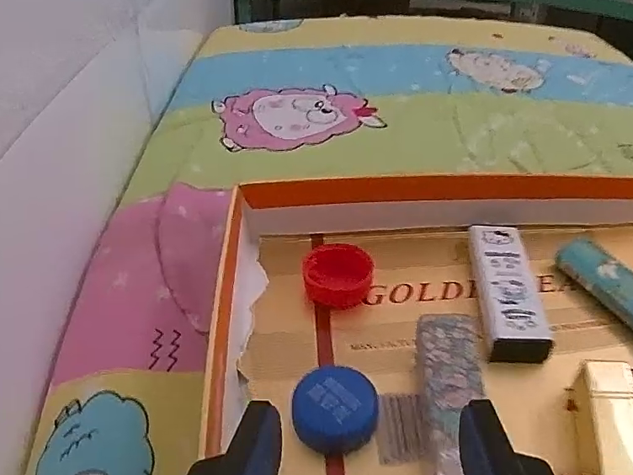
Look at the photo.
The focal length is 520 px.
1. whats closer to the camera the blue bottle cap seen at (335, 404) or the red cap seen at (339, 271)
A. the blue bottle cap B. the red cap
A
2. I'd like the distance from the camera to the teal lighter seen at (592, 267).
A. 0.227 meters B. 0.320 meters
A
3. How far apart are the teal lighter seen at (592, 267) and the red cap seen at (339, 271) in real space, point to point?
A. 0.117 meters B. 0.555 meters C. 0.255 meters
A
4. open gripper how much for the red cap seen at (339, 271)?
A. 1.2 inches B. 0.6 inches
A
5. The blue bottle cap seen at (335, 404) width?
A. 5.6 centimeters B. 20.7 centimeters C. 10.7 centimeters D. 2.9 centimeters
D
